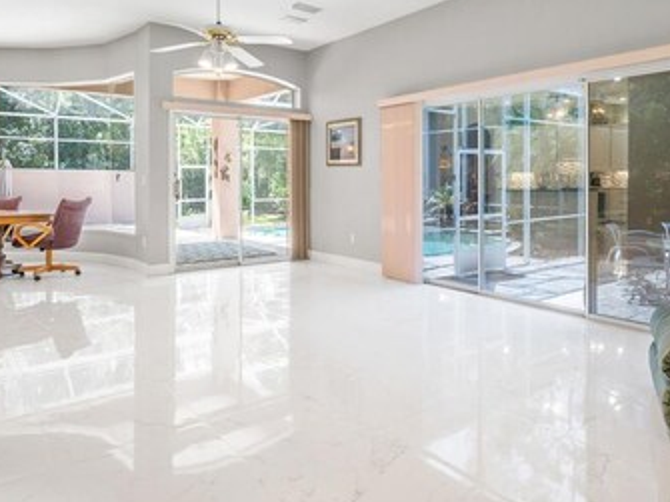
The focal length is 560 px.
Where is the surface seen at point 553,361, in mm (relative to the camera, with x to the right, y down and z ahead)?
(1486, 728, 3752)

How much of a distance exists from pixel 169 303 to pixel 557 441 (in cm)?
410

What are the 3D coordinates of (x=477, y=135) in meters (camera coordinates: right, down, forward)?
(1.56, -1.28, 5.83)

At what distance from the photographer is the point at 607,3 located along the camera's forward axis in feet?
13.7

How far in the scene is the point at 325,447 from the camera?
272 centimetres

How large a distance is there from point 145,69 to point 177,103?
1.96 feet

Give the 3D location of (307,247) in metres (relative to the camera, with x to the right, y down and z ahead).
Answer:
(-0.38, -0.10, 8.32)

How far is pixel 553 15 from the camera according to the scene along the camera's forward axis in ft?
15.1

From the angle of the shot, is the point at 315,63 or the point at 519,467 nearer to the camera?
the point at 519,467

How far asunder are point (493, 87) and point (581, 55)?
0.92m

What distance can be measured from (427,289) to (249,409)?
3329 mm

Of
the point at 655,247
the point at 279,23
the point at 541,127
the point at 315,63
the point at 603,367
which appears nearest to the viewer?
the point at 603,367

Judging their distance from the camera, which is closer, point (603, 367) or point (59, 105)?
point (603, 367)

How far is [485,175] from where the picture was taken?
587cm

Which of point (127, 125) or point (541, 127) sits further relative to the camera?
point (127, 125)

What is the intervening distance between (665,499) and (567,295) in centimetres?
348

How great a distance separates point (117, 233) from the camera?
809 centimetres

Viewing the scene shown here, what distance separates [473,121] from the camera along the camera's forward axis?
5.84 m

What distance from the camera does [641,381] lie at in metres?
3.34

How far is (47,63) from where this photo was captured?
27.5ft

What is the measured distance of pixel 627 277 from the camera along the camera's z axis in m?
4.52

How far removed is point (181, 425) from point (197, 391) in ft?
1.46

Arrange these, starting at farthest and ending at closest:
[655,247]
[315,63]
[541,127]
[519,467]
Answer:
[315,63] → [541,127] → [655,247] → [519,467]
